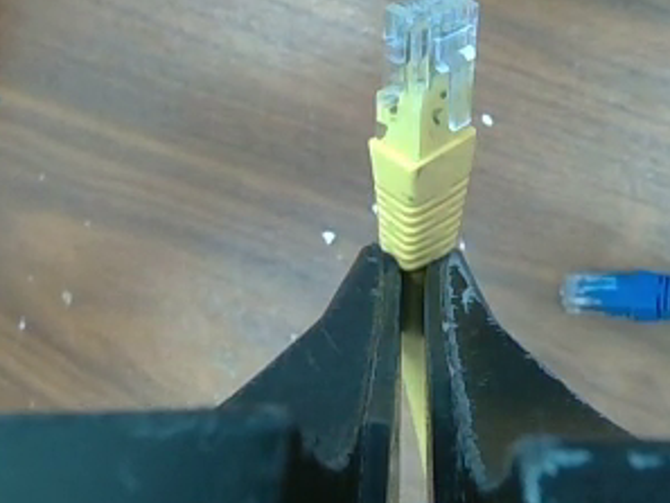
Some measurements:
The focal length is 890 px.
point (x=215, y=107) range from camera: 0.32m.
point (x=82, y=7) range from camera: 0.34m.
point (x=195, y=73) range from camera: 0.33m.
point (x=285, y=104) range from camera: 0.31m.
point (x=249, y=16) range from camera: 0.32m.
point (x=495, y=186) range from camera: 0.29m.
